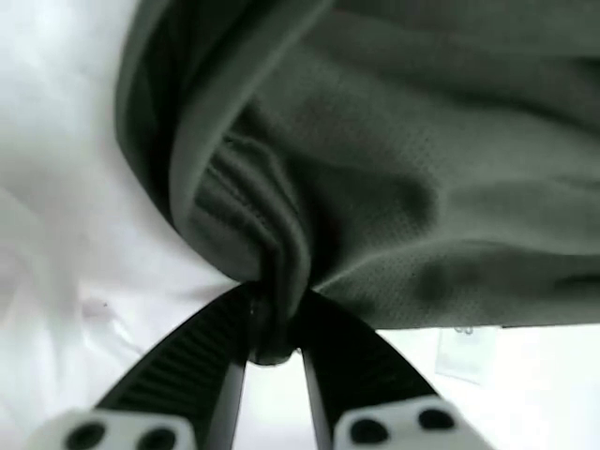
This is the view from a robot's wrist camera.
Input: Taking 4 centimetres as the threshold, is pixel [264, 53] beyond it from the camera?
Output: yes
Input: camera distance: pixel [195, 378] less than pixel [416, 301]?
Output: yes
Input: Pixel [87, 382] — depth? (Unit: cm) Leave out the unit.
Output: 13.7
